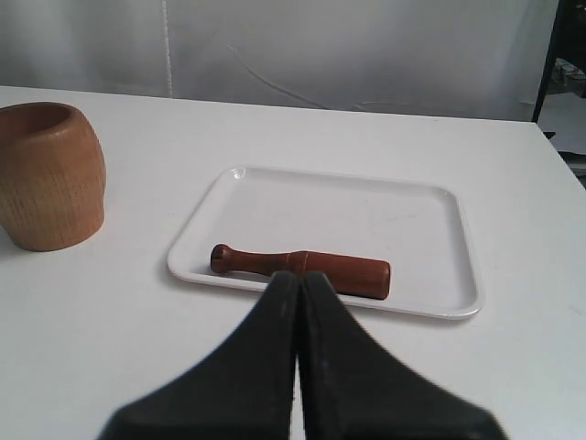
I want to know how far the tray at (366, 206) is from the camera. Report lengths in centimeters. The tray at (366, 206) sits about 48.9 centimeters away.
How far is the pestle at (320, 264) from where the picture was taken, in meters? Close to 0.362 meters.
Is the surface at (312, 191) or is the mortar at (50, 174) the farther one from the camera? the surface at (312, 191)
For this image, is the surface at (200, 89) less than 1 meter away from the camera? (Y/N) Y
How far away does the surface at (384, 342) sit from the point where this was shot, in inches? Looks like 13.3 inches.
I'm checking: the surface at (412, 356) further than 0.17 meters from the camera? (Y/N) Y
